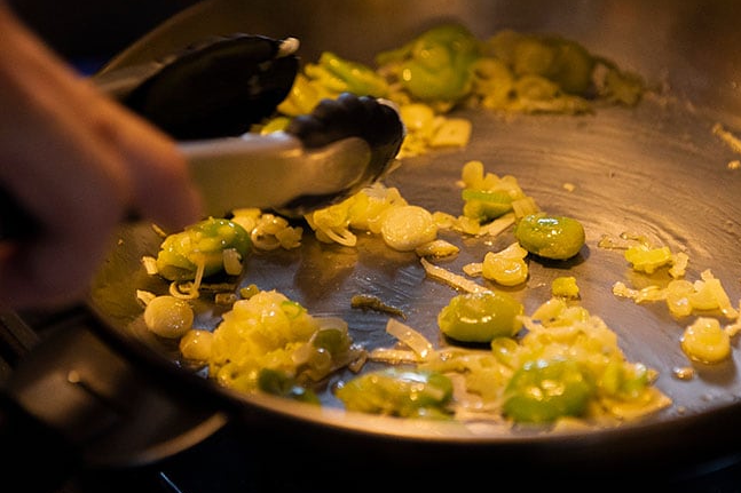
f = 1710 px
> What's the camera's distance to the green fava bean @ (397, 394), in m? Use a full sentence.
The green fava bean @ (397, 394) appears at a camera distance of 0.464 metres.
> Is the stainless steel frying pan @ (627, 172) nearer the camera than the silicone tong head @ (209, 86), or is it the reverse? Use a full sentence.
In the comparison between the stainless steel frying pan @ (627, 172) and the silicone tong head @ (209, 86), the closer to the camera is the silicone tong head.
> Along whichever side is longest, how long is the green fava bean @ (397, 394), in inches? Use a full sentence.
At full length, the green fava bean @ (397, 394) measures close to 1.3 inches.
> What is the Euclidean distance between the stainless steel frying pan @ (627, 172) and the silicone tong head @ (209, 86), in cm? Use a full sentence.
The silicone tong head @ (209, 86) lies at a distance from the stainless steel frying pan @ (627, 172) of about 15.3 centimetres.
